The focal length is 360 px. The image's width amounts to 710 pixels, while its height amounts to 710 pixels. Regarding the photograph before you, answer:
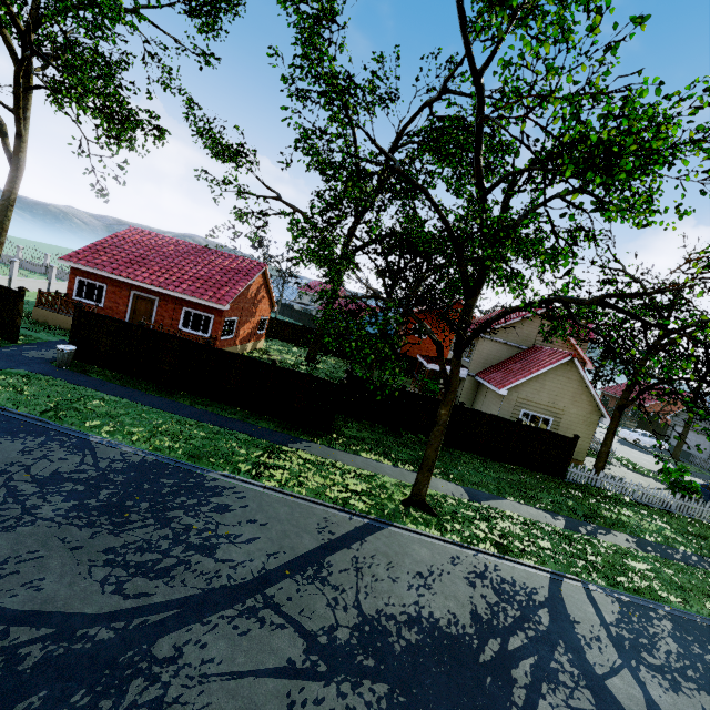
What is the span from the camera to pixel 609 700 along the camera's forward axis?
6852 millimetres

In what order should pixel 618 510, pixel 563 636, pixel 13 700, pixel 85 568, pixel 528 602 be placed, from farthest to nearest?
pixel 618 510 > pixel 528 602 > pixel 563 636 > pixel 85 568 > pixel 13 700

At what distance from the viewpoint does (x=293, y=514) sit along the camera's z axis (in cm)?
984

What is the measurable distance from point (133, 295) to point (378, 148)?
62.6 ft

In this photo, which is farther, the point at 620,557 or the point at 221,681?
the point at 620,557

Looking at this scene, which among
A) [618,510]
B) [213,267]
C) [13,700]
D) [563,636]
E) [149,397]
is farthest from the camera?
[213,267]

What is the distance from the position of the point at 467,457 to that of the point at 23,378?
62.1ft

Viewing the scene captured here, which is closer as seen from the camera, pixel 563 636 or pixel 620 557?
pixel 563 636

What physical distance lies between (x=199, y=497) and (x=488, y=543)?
8.69 metres

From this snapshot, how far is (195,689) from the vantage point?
5.16m

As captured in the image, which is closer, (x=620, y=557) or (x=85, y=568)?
(x=85, y=568)

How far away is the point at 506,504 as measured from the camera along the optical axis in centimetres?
1405

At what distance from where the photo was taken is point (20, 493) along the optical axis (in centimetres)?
785

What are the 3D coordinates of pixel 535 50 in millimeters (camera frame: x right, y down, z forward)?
(2505, -4232, 4934)

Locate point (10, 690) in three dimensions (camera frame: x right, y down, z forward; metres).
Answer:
(-4.45, 4.34, 4.59)

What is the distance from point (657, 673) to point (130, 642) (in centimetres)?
1074

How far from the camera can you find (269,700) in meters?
5.28

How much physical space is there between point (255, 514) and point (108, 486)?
3692 mm

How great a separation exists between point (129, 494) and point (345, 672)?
640 centimetres

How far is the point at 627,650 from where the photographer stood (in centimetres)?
828

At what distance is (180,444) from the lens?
11.8 m

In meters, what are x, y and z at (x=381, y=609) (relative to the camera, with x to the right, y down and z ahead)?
(0.55, 5.35, 7.46)

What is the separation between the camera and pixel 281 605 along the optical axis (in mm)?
6906
